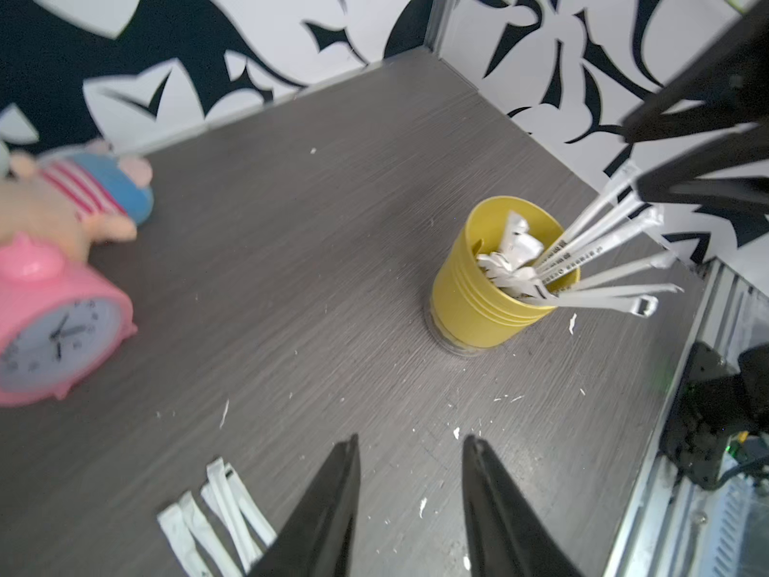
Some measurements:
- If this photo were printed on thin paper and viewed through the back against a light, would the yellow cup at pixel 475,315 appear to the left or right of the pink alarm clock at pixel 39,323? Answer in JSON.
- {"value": "left"}
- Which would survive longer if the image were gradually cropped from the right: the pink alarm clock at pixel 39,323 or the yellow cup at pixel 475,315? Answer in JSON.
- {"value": "the pink alarm clock"}
